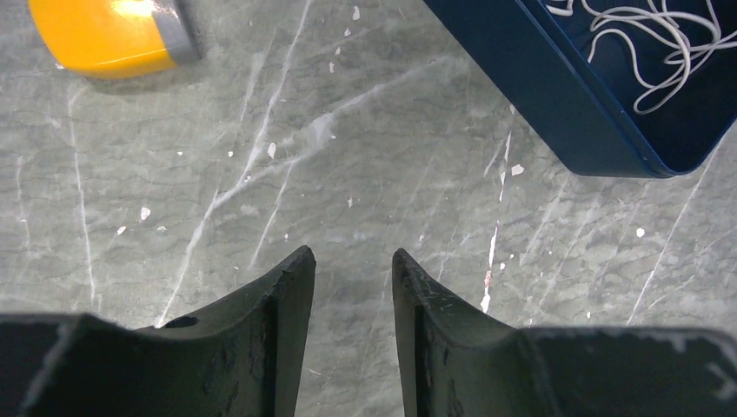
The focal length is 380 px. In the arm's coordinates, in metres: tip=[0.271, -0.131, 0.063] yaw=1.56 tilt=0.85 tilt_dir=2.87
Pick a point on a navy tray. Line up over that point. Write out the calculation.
Navy tray: at (572, 95)
Spot straight below the gripper: (327, 235)
Offset right in the image ~ 0.111 m
Offset up in the image ~ 0.072 m
Image right, in the arm's axes = (cos(yaw), sin(yaw)) = (cos(1.56), sin(1.56)) = (0.011, 1.000)
Image up, in the arm's axes = (-sin(yaw), cos(yaw)) = (-1.000, 0.011)
Move = offset right * image right + offset up * image up = 0.111 * (0.011, 1.000) + 0.072 * (-1.000, 0.011) = (-0.071, 0.112) m
New position = tip + move = (0.271, -0.131) + (-0.071, 0.112) = (0.200, -0.019) m
Length of the move = sqrt((-0.071)**2 + 0.112**2) = 0.133 m
Lined up to begin with (within 0.02 m)? 0.133 >= 0.02, so no
